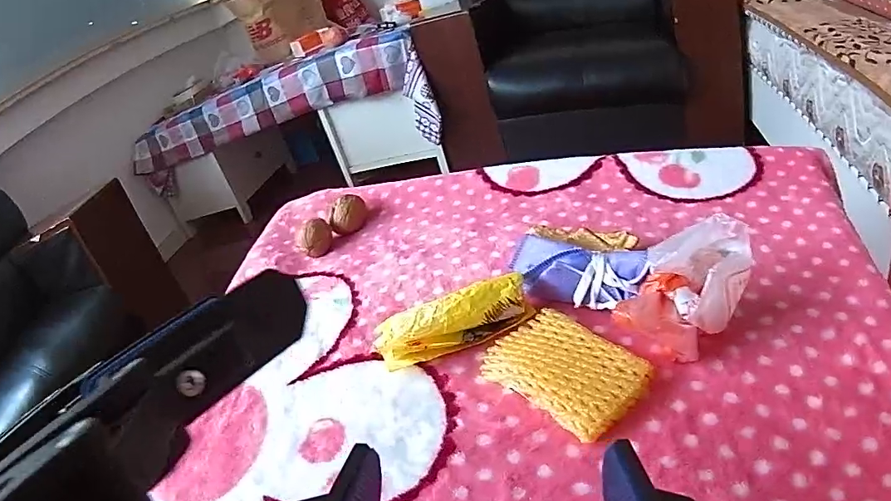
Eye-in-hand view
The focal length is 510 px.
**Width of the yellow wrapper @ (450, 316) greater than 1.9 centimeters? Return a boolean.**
true

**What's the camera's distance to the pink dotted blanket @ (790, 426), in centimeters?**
20.9 centimeters.

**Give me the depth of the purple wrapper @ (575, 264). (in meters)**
The camera is 0.292 meters from the purple wrapper @ (575, 264).

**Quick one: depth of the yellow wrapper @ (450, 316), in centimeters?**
Looks like 29.1 centimeters.

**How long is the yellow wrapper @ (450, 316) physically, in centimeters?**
9.3 centimeters or so.

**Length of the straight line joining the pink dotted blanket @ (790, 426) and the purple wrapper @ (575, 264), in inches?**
Estimated: 5.9 inches.

